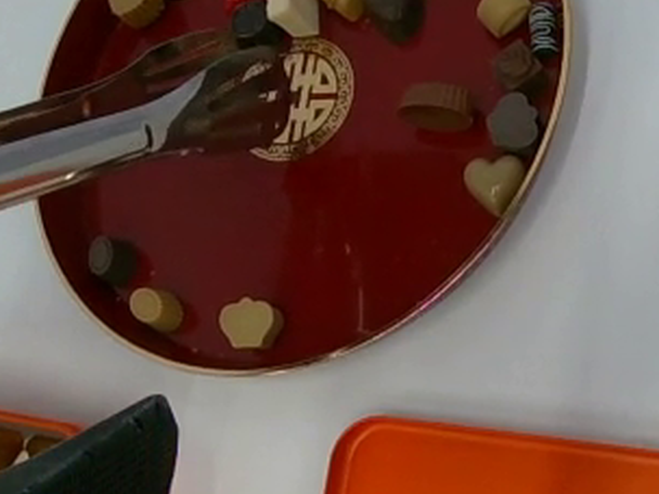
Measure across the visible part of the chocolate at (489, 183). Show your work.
Physical span ≈ 2.4 cm
Edge pixels: (476, 197), (514, 159)
Apparent span = √((514 - 476)² + (197 - 159)²) = 54 px
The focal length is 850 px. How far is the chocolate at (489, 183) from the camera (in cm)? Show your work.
Depth = focal length × physical span / apparent span = 850 × 2.4 / 54 = 37.8 cm
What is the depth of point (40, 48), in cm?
52.1
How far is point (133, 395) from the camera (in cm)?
43.7
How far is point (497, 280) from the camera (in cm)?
38.4
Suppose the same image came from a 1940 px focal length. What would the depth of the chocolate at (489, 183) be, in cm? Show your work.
Depth = focal length × physical span / apparent span = 1940 × 2.4 / 54 = 86.2 cm
